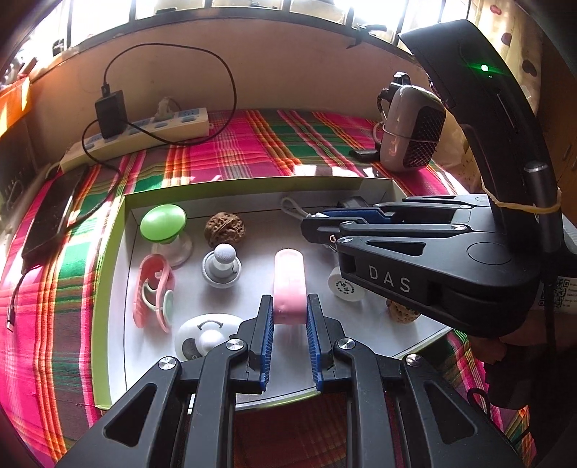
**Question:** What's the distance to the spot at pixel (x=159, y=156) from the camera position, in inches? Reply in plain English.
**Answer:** Along the camera's viewing axis, the spot at pixel (x=159, y=156) is 9.2 inches out.

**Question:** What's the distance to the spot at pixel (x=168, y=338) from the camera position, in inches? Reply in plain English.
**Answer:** Along the camera's viewing axis, the spot at pixel (x=168, y=338) is 4.4 inches out.

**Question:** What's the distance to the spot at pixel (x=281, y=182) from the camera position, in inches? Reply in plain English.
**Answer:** Along the camera's viewing axis, the spot at pixel (x=281, y=182) is 6.6 inches out.

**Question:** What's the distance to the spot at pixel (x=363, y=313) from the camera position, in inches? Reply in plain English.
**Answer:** Along the camera's viewing axis, the spot at pixel (x=363, y=313) is 5.6 inches out.

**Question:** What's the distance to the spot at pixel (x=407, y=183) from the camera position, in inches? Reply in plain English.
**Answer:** Along the camera's viewing axis, the spot at pixel (x=407, y=183) is 10.8 inches out.

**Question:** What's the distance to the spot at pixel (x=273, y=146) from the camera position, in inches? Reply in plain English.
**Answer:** Along the camera's viewing axis, the spot at pixel (x=273, y=146) is 10.9 inches out.

